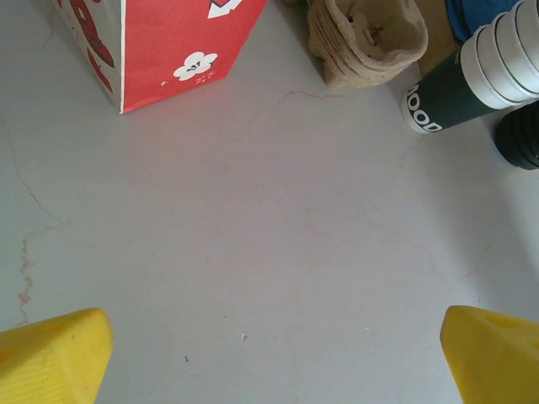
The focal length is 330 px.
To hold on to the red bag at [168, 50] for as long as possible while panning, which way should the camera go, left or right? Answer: Left.
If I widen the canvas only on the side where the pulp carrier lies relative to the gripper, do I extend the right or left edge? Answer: Right.
